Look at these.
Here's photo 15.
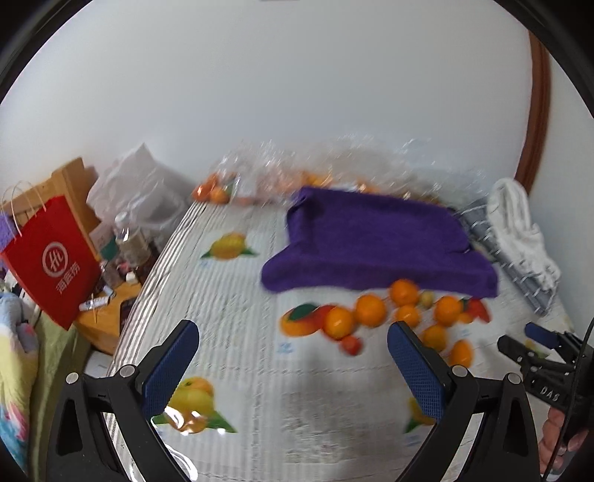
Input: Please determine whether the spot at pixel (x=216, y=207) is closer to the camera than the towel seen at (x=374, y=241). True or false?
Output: false
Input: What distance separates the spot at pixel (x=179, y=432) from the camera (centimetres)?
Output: 14.7 centimetres
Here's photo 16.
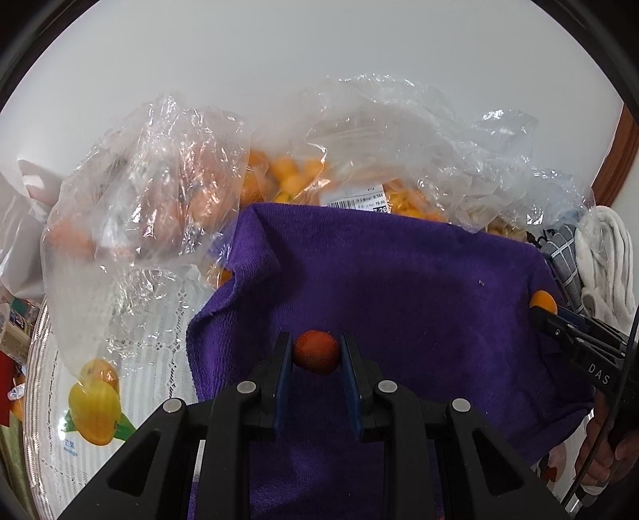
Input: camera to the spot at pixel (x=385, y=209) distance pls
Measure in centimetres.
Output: 19.6 centimetres
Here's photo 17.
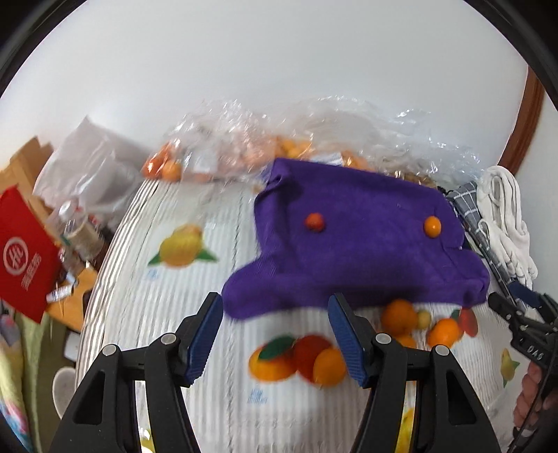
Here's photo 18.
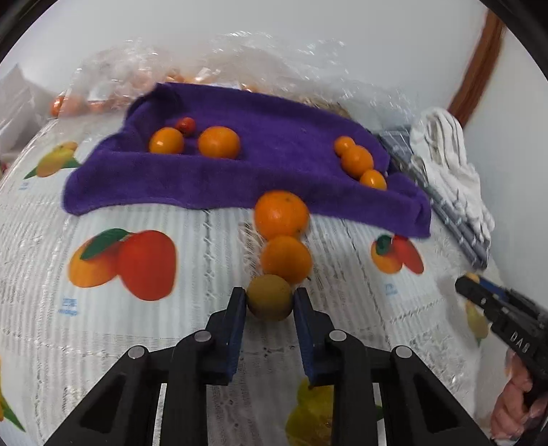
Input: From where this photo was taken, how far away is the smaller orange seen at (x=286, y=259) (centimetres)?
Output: 13.0 centimetres
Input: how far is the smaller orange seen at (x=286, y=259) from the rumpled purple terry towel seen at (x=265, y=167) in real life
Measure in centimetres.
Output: 7.3 centimetres
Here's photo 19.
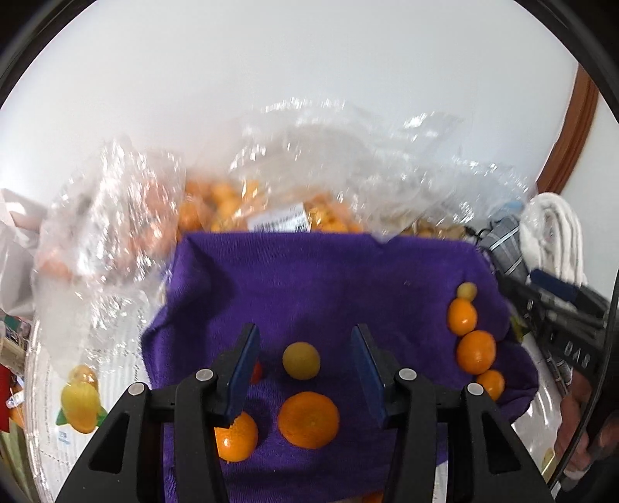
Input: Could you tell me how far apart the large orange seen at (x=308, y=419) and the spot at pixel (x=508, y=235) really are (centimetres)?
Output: 37.4 centimetres
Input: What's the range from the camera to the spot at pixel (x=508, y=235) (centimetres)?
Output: 26.8 centimetres
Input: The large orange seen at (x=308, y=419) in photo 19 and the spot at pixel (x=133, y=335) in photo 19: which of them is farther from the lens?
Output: the spot at pixel (x=133, y=335) in photo 19
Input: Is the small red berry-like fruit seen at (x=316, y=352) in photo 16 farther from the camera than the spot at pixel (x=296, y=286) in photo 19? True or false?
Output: false
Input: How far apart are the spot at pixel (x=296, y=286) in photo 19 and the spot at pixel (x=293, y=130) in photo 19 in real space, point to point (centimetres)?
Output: 15.2 centimetres
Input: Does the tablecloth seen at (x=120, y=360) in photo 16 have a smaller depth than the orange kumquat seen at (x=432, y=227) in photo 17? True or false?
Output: true
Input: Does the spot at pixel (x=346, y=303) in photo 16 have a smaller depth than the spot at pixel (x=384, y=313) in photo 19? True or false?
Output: true
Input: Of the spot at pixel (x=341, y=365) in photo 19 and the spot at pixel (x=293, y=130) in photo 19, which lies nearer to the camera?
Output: the spot at pixel (x=341, y=365) in photo 19
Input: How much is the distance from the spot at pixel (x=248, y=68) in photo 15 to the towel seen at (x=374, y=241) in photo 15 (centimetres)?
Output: 45.5 centimetres
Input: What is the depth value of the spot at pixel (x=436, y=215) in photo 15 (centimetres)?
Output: 42.0 centimetres
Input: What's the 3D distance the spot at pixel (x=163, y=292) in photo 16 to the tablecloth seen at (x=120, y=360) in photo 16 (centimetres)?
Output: 6.3 centimetres
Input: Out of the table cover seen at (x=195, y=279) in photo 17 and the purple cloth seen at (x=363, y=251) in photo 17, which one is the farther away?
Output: the purple cloth
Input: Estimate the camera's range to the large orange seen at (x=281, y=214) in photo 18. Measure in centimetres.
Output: 14.8 centimetres
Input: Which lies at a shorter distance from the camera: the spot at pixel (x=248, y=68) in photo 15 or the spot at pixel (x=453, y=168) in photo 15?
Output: the spot at pixel (x=248, y=68) in photo 15
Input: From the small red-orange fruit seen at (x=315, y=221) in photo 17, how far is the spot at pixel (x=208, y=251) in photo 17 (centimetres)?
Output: 13.2 centimetres
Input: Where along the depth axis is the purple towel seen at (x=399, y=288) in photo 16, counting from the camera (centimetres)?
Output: 18.4 centimetres
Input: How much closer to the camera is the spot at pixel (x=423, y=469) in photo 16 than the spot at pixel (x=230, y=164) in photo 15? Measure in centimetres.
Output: 36.7 centimetres
